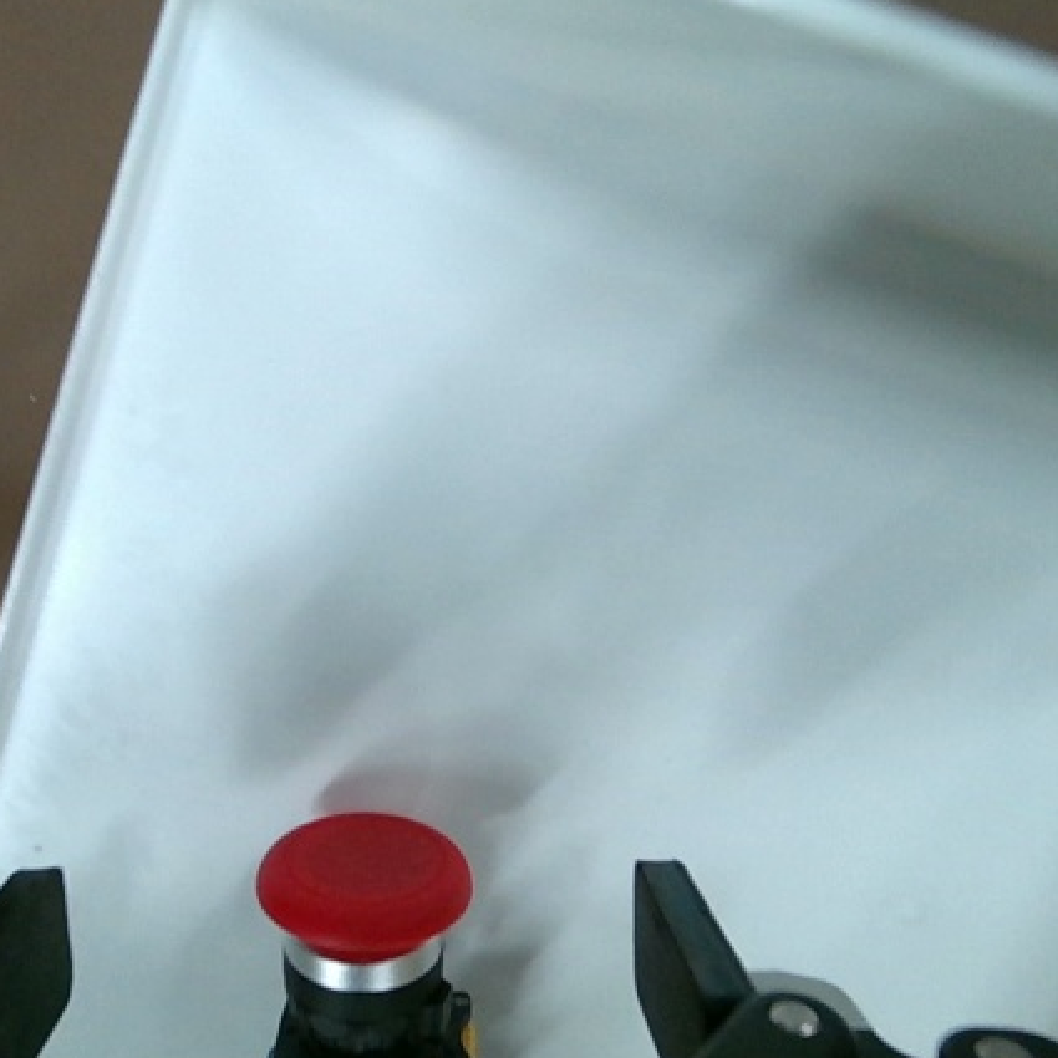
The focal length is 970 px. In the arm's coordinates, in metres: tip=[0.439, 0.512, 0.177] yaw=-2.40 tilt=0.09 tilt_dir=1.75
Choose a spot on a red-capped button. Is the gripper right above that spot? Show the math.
Red-capped button: at (362, 887)
Going straight down, the gripper lands at: (360, 827)
Error right in the picture ~ 0.002 m
Error up in the picture ~ -0.006 m
Picture right, in the arm's axes = (cos(yaw), sin(yaw)) = (cos(-2.40), sin(-2.40)) = (-0.737, -0.675)
Picture up, in the arm's axes = (-sin(yaw), cos(yaw)) = (0.675, -0.737)
Move = error right * picture right + error up * picture up = 0.002 * (-0.737, -0.675) + (-0.006) * (0.675, -0.737) = (-0.006, 0.003) m
New position = tip + move = (0.439, 0.512) + (-0.006, 0.003) = (0.433, 0.515) m
Distance to move = sqrt((-0.006)**2 + 0.003**2) = 0.007 m
Lined up (within 0.02 m)? 0.007 < 0.02, so yes
